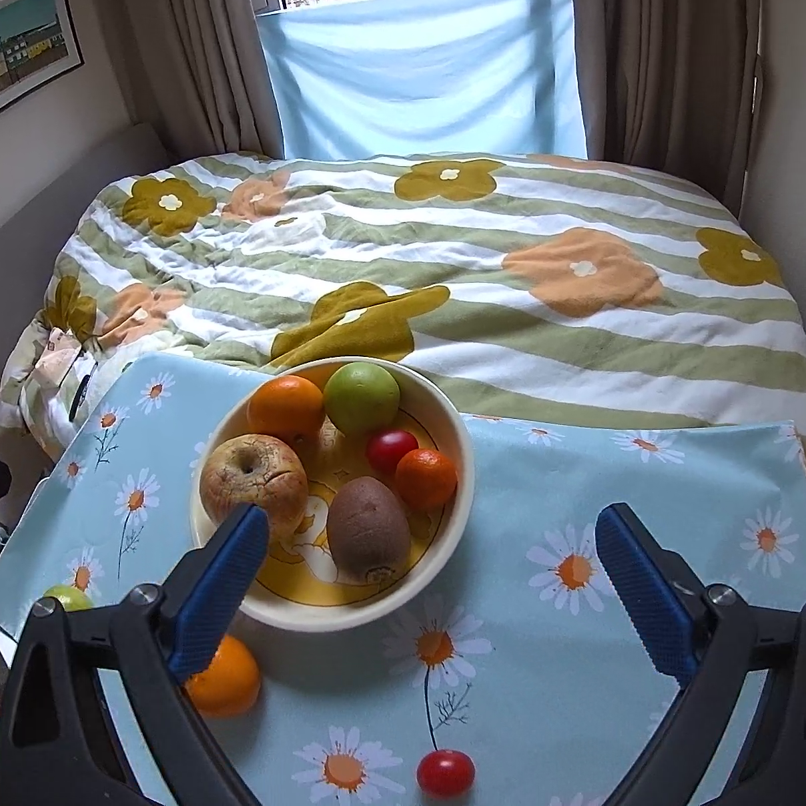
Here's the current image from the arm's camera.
Which one would be bigger if you held them side by side, the small mandarin located at (x=426, y=478) or the green apple located at (x=361, y=394)?
=> green apple
Horizontal position check: is the cream bowl located at (x=462, y=493) right or left of the wrinkled apple located at (x=253, y=478) in the image?
=> right
To put the kiwi located at (x=369, y=534) at the green apple located at (x=361, y=394), which way in the frame must it move? Answer with up or down.
=> up
The wrinkled apple located at (x=253, y=478) doesn't move. Which way, right or left, does the small mandarin located at (x=426, y=478) need to travel in the image to reach it?
=> left
